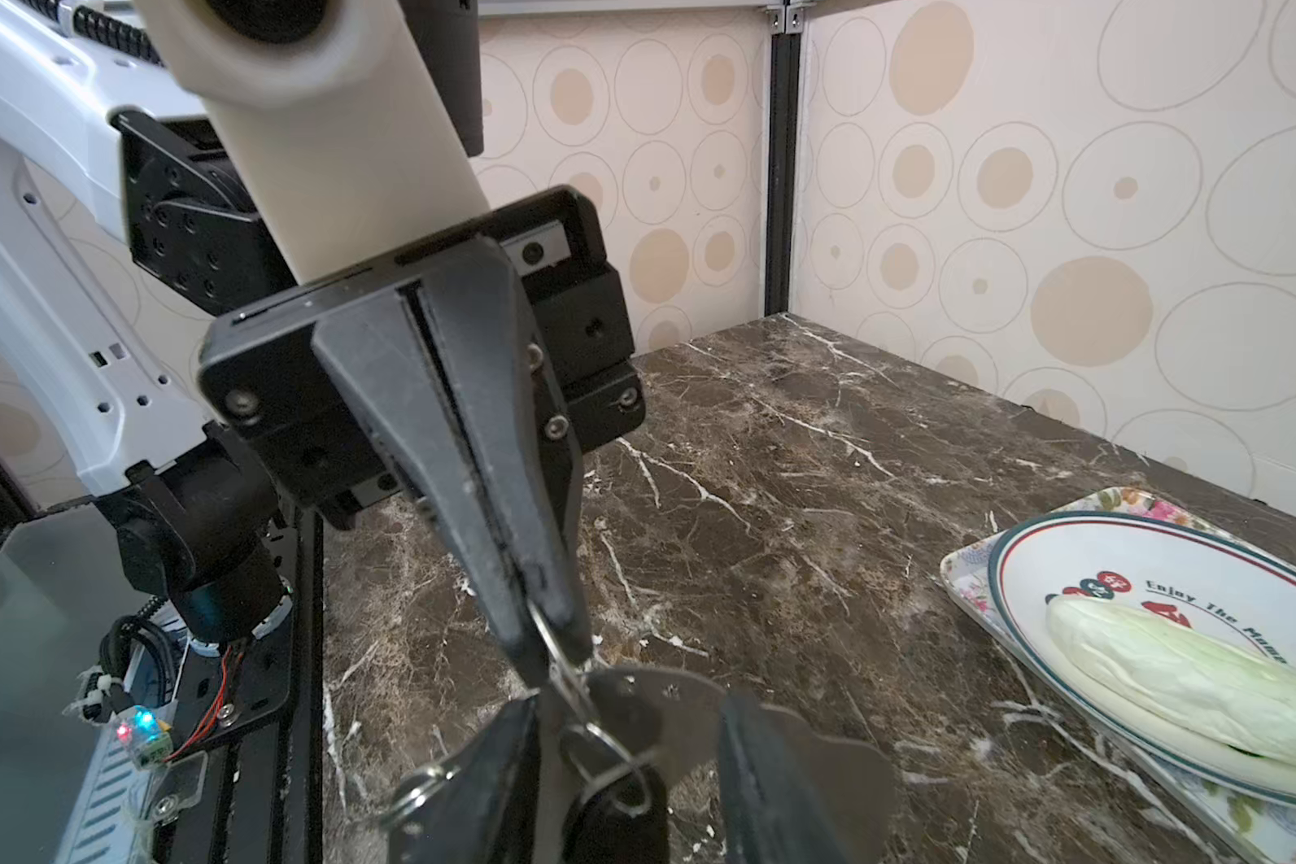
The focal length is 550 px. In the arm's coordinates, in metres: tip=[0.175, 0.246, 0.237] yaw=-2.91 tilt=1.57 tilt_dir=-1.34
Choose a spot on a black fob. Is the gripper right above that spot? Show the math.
Black fob: at (611, 835)
Where the gripper would land: (629, 725)
Offset right in the image ≈ -0.003 m
Offset up in the image ≈ -0.012 m
Image right, in the arm's axes = (cos(yaw), sin(yaw)) = (cos(-2.91), sin(-2.91)) = (-0.973, -0.230)
Image up, in the arm's axes = (-sin(yaw), cos(yaw)) = (0.230, -0.973)
Move = offset right × image right + offset up × image up = -0.003 × (-0.973, -0.230) + (-0.012) × (0.230, -0.973) = (0.000, 0.012) m
Goal = tip + move = (0.175, 0.246) + (0.000, 0.012) = (0.175, 0.258) m
Length of the move = √(0.000² + 0.012²) = 0.012 m
Lined up (within 0.02 m)? 0.012 < 0.02, so yes
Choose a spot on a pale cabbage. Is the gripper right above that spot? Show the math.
Pale cabbage: at (1215, 690)
Where the gripper would land: (629, 725)
Offset right in the image ≈ 0.280 m
Offset up in the image ≈ 0.126 m
Image right, in the arm's axes = (cos(yaw), sin(yaw)) = (cos(-2.91), sin(-2.91)) = (-0.973, -0.230)
Image up, in the arm's axes = (-sin(yaw), cos(yaw)) = (0.230, -0.973)
Move = offset right × image right + offset up × image up = 0.280 × (-0.973, -0.230) + 0.126 × (0.230, -0.973) = (-0.243, -0.187) m
Goal = tip + move = (0.175, 0.246) + (-0.243, -0.187) = (-0.068, 0.059) m
Length of the move = √((-0.243)² + (-0.187)²) = 0.307 m
Lined up (within 0.02 m)? 0.307 ≥ 0.02, so no
